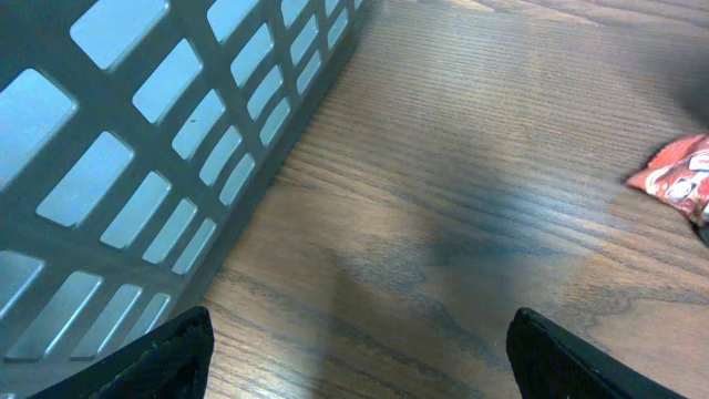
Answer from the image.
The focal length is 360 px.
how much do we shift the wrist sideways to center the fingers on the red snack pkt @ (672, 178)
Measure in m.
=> My estimate is 0.174 m to the right.
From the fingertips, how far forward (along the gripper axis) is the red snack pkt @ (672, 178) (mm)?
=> 110 mm or so.
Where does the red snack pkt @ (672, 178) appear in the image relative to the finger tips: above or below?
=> In the image, the red snack pkt @ (672, 178) is above the finger tips.
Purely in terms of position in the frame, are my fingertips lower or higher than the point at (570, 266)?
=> In the frame, the fingertips appear lower than the point at (570, 266).
